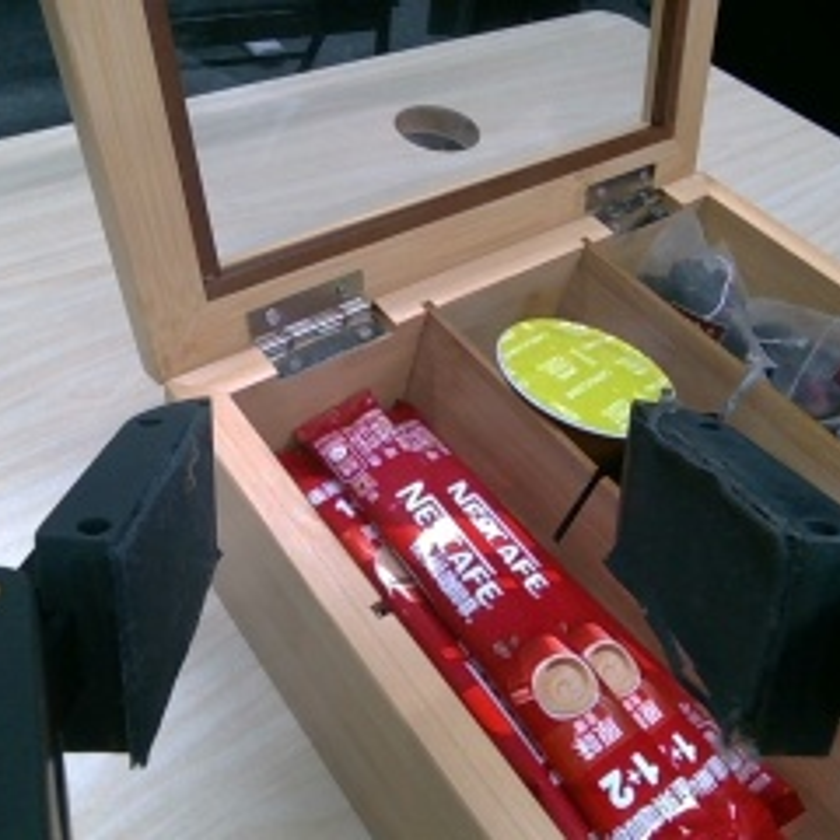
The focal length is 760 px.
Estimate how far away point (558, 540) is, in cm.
21.3
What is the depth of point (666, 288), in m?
0.259
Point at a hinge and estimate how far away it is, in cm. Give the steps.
Location: (313, 323)
Endpoints: (301, 292), (327, 357)
Apparent size = sqrt((327 - 301)^2 + (357 - 292)^2) = 70 px
True size: about 1.9 cm
Depth = focal length * true size / apparent size = 760 * 1.9 / 70 = 20.6 cm
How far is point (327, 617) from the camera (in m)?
0.161
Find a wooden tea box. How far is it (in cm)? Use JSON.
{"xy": [379, 197], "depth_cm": 22.3}
